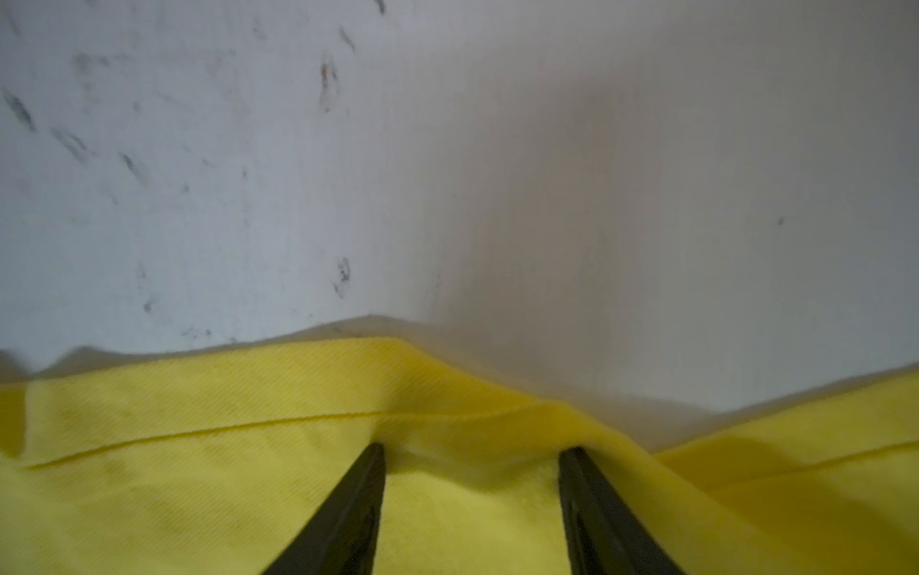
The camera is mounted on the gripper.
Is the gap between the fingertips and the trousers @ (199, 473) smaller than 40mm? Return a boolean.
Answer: false
